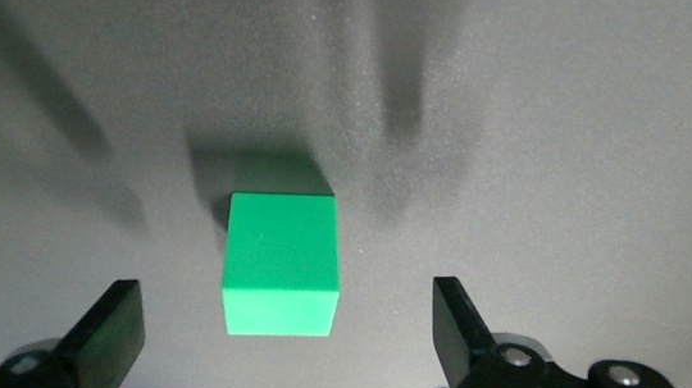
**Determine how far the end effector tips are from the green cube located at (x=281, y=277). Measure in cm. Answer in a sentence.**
The gap between the jaw tips and the green cube located at (x=281, y=277) is about 2.5 centimeters.

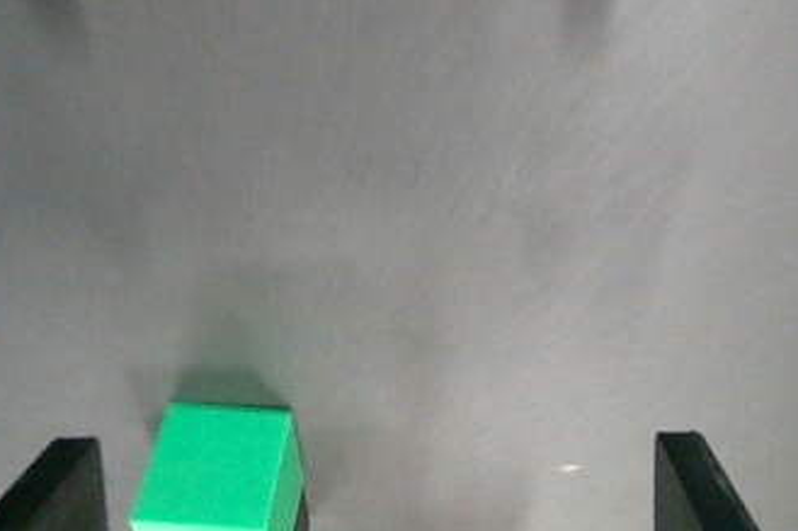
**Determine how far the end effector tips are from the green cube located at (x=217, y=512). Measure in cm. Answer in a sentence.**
The gap between the jaw tips and the green cube located at (x=217, y=512) is about 8.5 centimeters.

